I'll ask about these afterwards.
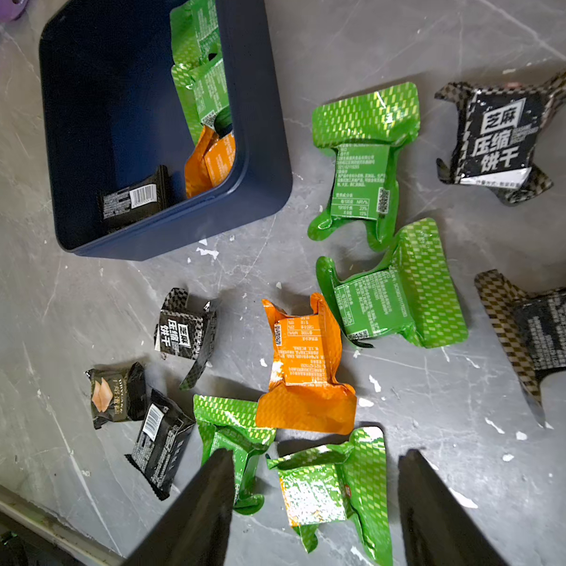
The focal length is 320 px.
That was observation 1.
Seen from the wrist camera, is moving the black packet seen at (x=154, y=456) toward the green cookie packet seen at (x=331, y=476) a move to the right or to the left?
right

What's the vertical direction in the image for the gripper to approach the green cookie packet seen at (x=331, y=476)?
down

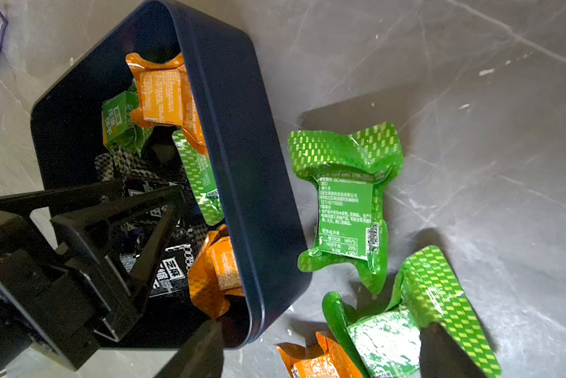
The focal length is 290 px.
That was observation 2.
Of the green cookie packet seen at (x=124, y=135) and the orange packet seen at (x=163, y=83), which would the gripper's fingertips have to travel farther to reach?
green cookie packet

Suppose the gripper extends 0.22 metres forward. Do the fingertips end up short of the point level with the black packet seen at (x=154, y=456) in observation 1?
no

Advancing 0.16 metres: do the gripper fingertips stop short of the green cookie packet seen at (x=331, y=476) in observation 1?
no

